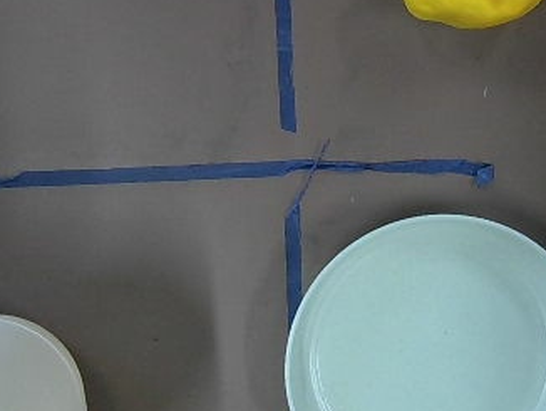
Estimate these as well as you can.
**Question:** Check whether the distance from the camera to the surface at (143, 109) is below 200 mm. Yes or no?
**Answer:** no

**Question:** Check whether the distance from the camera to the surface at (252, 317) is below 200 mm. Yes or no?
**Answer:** no

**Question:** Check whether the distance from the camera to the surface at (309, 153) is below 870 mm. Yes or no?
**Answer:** yes

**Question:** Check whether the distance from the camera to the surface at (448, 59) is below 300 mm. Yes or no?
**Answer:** no

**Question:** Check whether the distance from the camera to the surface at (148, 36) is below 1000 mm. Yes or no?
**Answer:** yes

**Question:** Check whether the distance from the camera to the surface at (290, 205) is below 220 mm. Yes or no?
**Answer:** no

